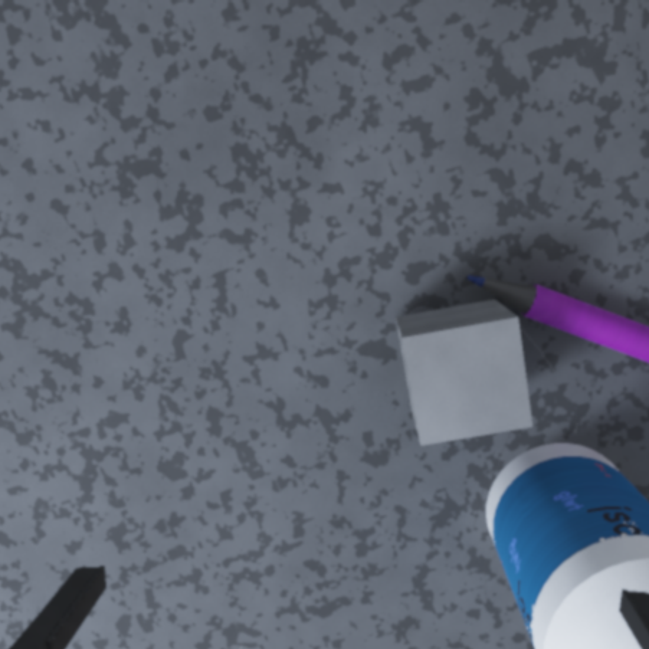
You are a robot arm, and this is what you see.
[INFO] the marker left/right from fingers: Right 10 centimetres.
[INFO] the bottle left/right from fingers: Right 7 centimetres.
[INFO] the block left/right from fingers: Right 4 centimetres.
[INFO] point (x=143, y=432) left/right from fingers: Left 10 centimetres.
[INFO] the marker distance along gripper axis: 15 centimetres.
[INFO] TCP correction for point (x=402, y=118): Right 1 centimetre, up 11 centimetres.
